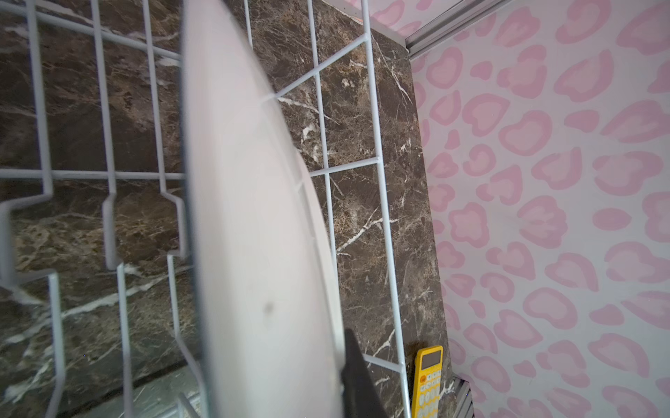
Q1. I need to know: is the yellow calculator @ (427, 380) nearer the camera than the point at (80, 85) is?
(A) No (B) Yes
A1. A

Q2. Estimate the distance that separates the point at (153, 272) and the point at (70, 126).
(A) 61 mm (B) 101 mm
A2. B

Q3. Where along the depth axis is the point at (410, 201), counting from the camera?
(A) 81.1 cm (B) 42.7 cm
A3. B

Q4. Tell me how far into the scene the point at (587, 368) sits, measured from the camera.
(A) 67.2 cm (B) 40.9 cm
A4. B

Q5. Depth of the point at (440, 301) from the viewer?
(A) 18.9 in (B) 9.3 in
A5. A

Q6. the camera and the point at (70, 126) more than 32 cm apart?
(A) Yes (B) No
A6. B

